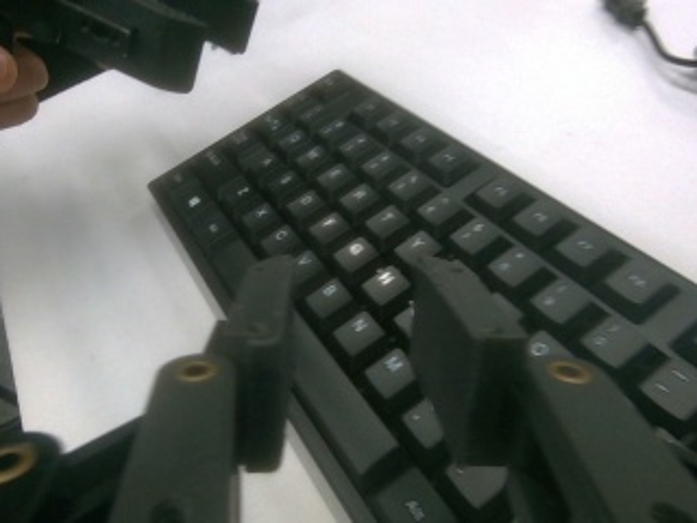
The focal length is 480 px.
(1) Need depth of the spot at (70,430) from the camera. (in centimetres) Reply in plain English.
Solution: The distance from the camera to the spot at (70,430) is 18.0 cm.
(2) I'm checking: the spot at (231,142) further than 11 cm from the camera? Yes or no?
Solution: Yes.
(3) Looking at this photo, what's the depth of the spot at (380,295) in centimetres? Reply in plain English.
Solution: In this image, the depth of the spot at (380,295) is roughly 17.2 cm.
(4) The spot at (118,99): less than 10 cm from camera? Yes or no?
Solution: No.
